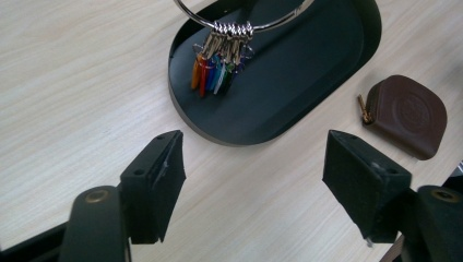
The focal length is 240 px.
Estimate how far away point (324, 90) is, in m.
0.301
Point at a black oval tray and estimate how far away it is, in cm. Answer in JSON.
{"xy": [312, 51], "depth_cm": 30.4}
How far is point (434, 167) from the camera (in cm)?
32.8
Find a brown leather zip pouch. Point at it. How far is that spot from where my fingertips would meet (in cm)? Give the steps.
Where the fingertips would meet: at (251, 146), depth ≈ 11.4 cm
Brown leather zip pouch: at (404, 111), depth ≈ 29.6 cm
Ahead = object depth - fingertip depth = 29.6 - 11.4 = 18.2 cm
Right of the fingertips ≈ 20.8 cm
Down from the fingertips ≈ -3.2 cm
Total distance = √(ahead² + right² + down²) = √(18.2² + 20.8² + (-3.2)²) = 27.8 cm
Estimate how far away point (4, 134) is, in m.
0.208
